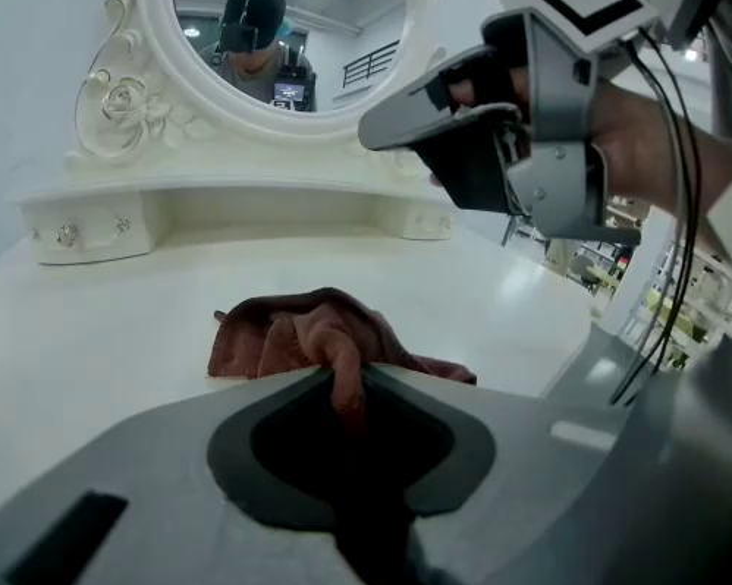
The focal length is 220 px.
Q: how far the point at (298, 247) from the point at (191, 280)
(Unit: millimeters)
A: Approx. 144 millimeters.
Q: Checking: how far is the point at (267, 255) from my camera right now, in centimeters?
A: Approx. 25.0 centimeters.
